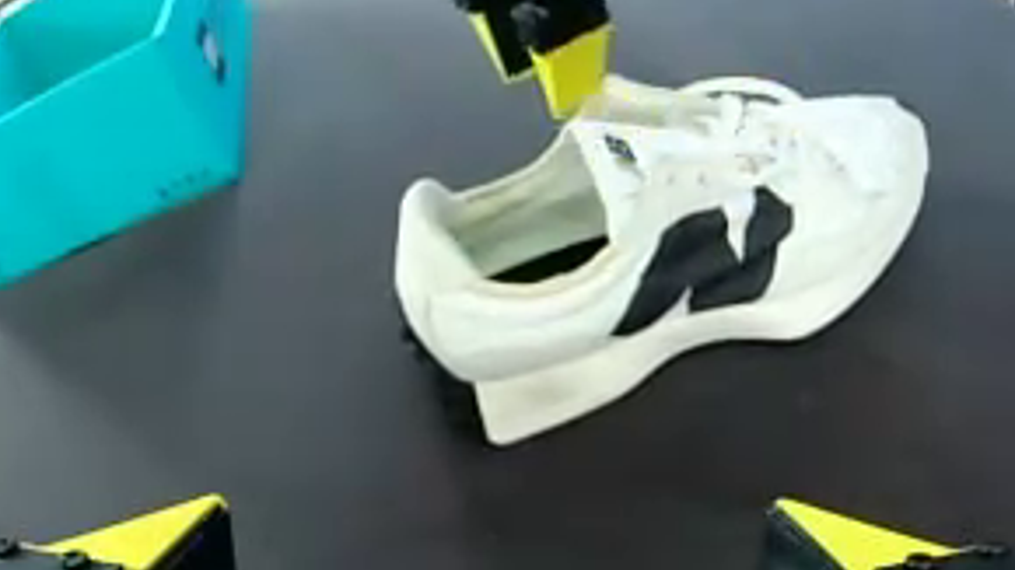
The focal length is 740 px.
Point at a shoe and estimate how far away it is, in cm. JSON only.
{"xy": [726, 211], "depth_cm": 30.6}
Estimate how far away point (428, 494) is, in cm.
33.3
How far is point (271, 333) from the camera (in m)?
0.435
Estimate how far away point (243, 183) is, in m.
0.561
